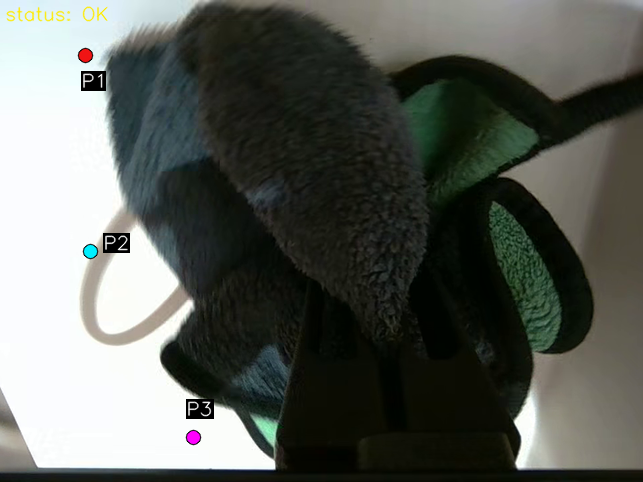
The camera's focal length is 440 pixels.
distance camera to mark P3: 19 centimetres.
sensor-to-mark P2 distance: 15 centimetres.
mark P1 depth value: 13 centimetres.
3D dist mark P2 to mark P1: 6 centimetres.
